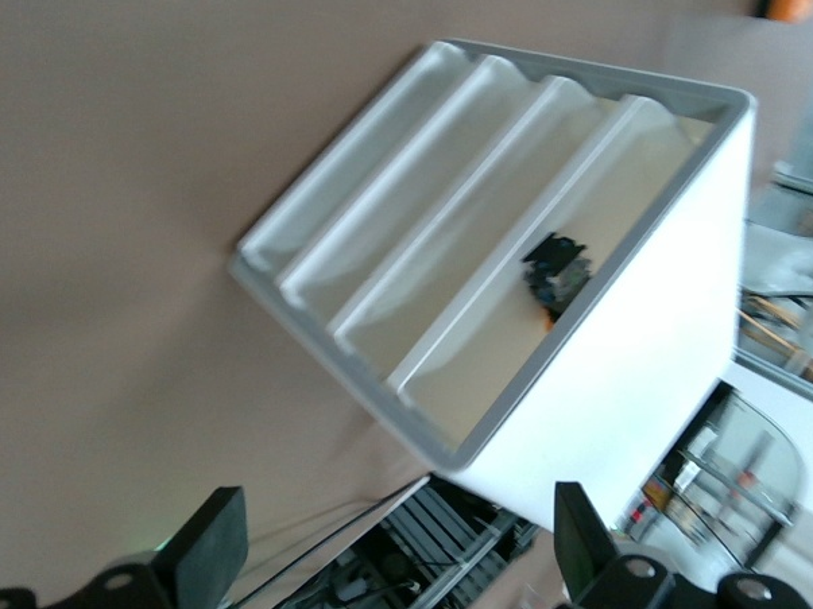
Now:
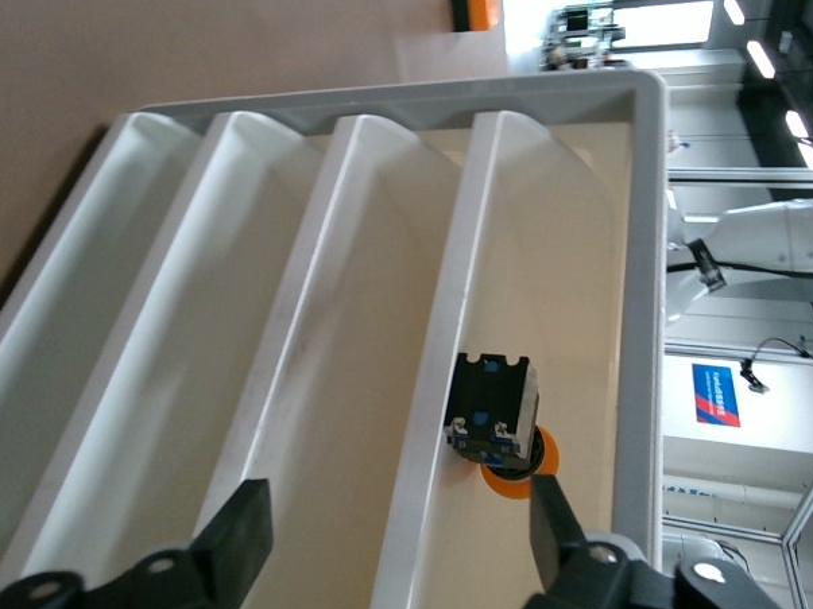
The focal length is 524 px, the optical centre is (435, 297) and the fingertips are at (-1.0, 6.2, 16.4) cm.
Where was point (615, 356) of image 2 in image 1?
[613, 249]
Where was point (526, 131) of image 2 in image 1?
[658, 115]
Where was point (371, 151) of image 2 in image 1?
[563, 101]
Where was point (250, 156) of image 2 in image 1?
[494, 86]
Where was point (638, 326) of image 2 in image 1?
[634, 237]
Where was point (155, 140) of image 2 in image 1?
[447, 61]
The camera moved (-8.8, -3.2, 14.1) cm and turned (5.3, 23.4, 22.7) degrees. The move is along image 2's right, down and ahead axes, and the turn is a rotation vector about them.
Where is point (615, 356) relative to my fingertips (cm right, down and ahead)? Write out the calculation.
In image 1: (613, 249)
Lens distortion: small
Without the rotation = (613, 249) rotated by (-5.3, -23.4, -22.7) degrees = (376, 278)
Disparity in x = 376 − 615 = -239 px
Pixels from centre = 376 − 435 = -59 px
Depth = (focal length × move right − pixels from centre × move ahead) / disparity = (524 × (-8.8) − (-59) × 14.1) / (-239) = (-4611.2 − (-831.9)) / (-239) = -3779.3 / (-239) = 15.8 cm
Right of the camera = (x − centre x) × depth / focal length = (615 − 435) × 15.8 / 524 = 5.4 cm
Down from the camera = (y − centre y) × depth / focal length = (356 − 297) × 15.8 / 524 = 1.8 cm
Offset = (right, down, depth) − fingertips = (5.4, 1.8, 15.8) − (-1.0, 6.2, 16.4) = (6.4, -4.4, -0.6) cm
Would the fingertips close on that exact spot? no
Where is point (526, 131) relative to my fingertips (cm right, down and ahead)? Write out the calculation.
In image 1: (658, 115)
Lens distortion: small
Without the rotation = (658, 115) rotated by (-5.3, -23.4, -22.7) degrees = (365, 150)
Disparity in x = 365 − 526 = -161 px
Pixels from centre = 365 − 435 = -70 px
Depth = (focal length × move right − pixels from centre × move ahead) / disparity = (524 × (-8.8) − (-70) × 14.1) / (-161) = (-4611.2 − (-987)) / (-161) = -3624.2 / (-161) = 22.5 cm
Right of the camera = (x − centre x) × depth / focal length = (526 − 435) × 22.5 / 524 = 3.9 cm
Down from the camera = (y − centre y) × depth / focal length = (131 − 297) × 22.5 / 524 = -7.1 cm
Offset = (right, down, depth) − fingertips = (3.9, -7.1, 22.5) − (-1.0, 6.2, 16.4) = (4.9, -13.3, 6.1) cm
Would the fingertips close on that exact spot? no
